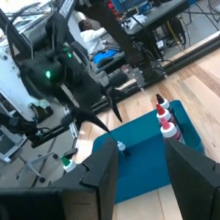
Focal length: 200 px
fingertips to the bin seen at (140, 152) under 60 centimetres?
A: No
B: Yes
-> B
